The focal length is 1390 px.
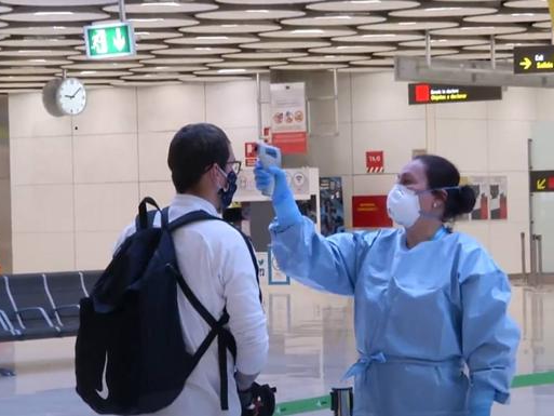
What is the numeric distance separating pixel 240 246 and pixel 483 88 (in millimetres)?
21142

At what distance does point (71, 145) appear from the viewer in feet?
101

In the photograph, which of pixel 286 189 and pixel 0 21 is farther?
pixel 0 21

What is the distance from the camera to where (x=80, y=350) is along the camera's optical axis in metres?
3.94

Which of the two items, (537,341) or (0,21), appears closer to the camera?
(537,341)

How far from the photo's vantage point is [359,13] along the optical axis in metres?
20.2

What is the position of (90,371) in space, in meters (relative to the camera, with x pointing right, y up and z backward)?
(-0.53, -0.46, -3.94)

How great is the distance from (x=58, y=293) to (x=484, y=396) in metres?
11.1

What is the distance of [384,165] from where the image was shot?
28474 mm

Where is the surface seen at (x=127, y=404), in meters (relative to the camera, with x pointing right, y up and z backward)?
(-0.41, -0.55, -3.86)

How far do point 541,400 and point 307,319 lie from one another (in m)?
9.13

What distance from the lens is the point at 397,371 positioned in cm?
433

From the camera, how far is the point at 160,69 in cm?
2733

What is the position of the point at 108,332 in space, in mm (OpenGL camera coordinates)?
(-472, -348, -3891)

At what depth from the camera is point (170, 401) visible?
385 centimetres

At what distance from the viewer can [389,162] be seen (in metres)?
28.6

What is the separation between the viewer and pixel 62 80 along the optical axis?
26.2 metres

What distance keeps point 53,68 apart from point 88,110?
393cm

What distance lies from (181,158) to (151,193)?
2632cm

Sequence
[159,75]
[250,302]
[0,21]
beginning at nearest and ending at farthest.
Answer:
[250,302]
[0,21]
[159,75]

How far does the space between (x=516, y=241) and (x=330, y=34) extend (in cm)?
838

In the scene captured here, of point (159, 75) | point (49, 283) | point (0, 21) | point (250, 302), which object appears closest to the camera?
point (250, 302)
